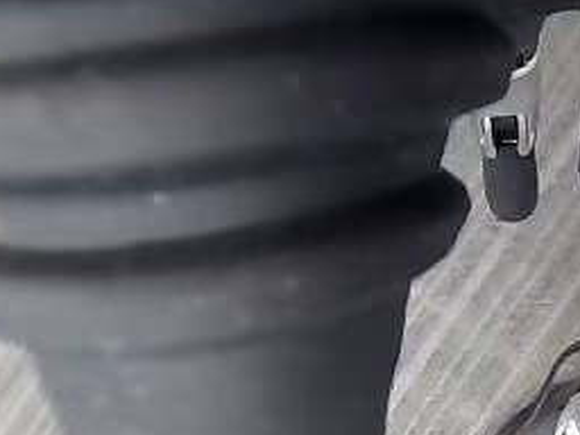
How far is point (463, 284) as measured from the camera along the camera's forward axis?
1.922ft

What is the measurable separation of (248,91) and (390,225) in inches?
0.56

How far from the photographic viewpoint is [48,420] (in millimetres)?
701

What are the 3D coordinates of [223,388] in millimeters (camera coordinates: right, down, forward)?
(-5, 14, 55)

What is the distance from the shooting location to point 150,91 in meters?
0.050

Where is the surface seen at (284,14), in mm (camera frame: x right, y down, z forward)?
(0, -13, 48)

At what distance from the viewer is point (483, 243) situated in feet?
1.911

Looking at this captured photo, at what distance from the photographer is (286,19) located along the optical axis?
4.9 centimetres

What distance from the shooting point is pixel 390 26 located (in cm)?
5.0

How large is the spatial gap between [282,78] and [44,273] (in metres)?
0.024

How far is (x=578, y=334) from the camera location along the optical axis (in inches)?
21.60

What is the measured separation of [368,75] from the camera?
1.95 inches

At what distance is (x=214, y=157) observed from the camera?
0.050 metres

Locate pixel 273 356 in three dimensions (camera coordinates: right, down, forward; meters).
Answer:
(-0.001, 0.011, 0.054)

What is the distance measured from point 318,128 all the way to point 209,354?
0.019 meters

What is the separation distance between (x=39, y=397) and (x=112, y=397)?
0.706m
